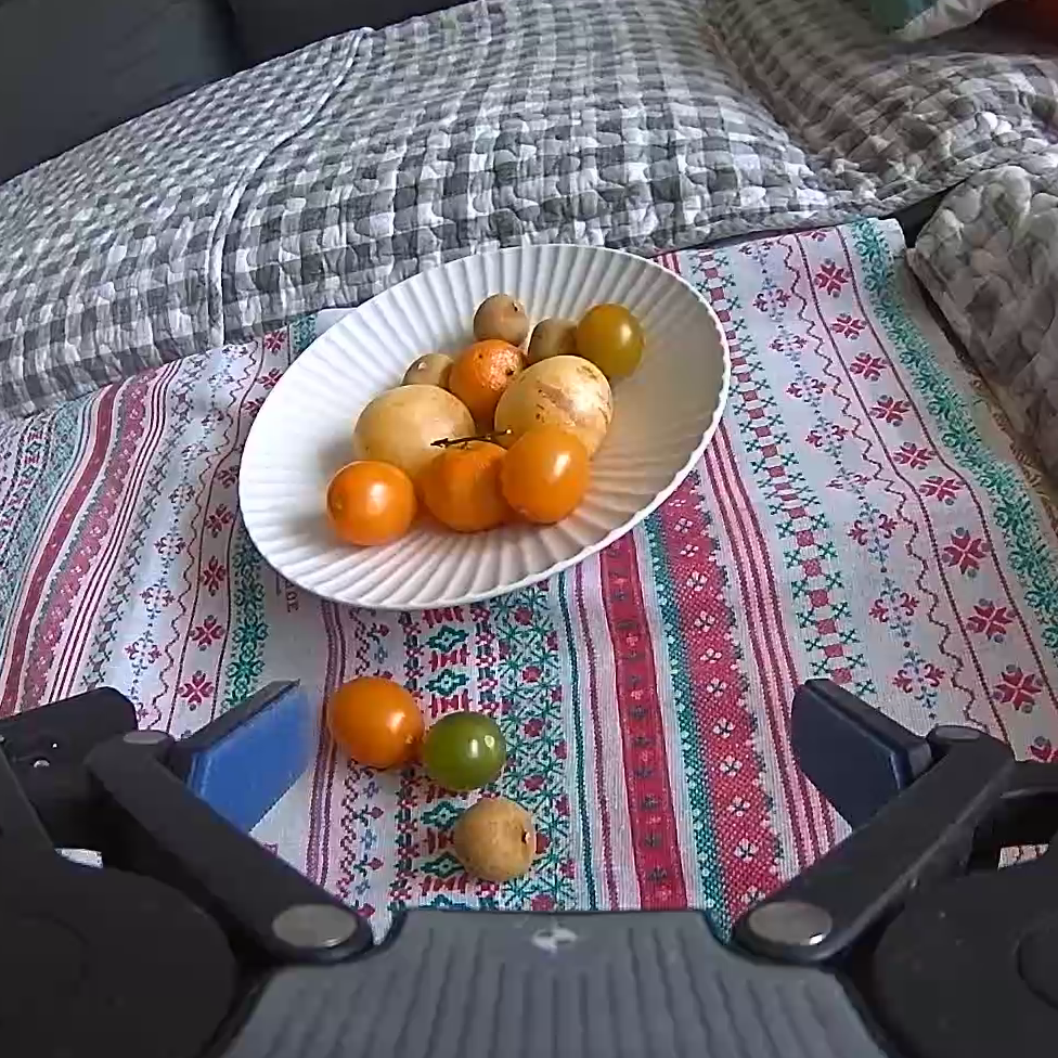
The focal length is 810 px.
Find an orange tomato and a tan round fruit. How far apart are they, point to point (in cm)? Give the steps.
Orange tomato: pixel (373, 502), depth ≈ 29.4 cm
Tan round fruit: pixel (559, 389), depth ≈ 30.3 cm
Gap in the image plane ≈ 8.1 cm
Depth gap = 30.3 - 29.4 = 0.9 cm
Distance = √(gap in the image plane² + depth gap²) = √(8.1² + 0.9²) = 8.1 cm
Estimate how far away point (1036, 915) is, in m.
0.052
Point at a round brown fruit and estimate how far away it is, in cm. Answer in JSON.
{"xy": [505, 321], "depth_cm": 35.8}
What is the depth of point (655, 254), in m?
0.404
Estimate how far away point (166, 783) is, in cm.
7.5
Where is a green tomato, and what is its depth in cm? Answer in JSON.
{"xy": [463, 747], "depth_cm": 24.8}
